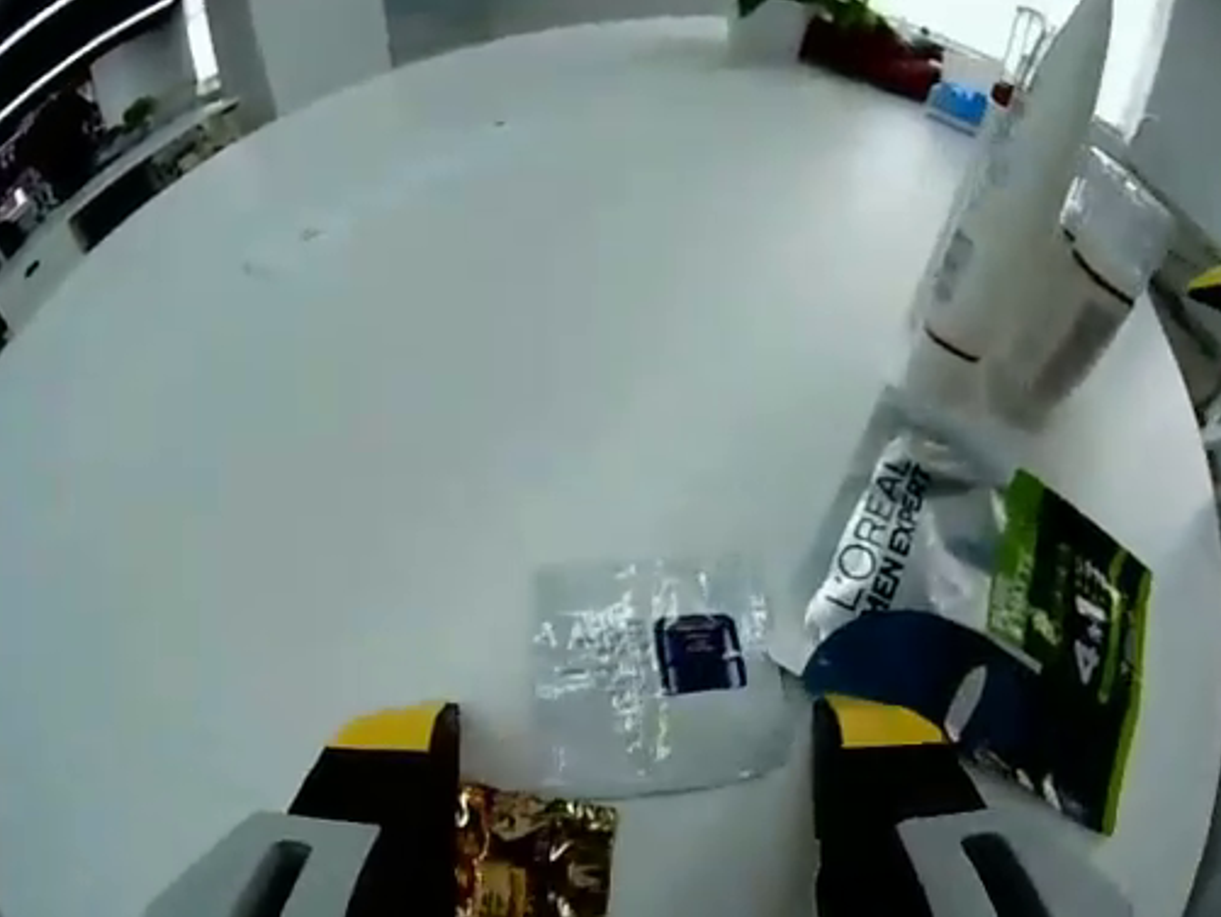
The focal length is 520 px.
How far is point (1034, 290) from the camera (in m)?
0.132
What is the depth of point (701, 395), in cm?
18.0
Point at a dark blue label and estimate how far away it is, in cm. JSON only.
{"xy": [672, 665], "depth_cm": 13.0}
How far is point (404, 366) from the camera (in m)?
0.188
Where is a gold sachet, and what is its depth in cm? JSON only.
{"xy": [531, 891], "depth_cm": 9.6}
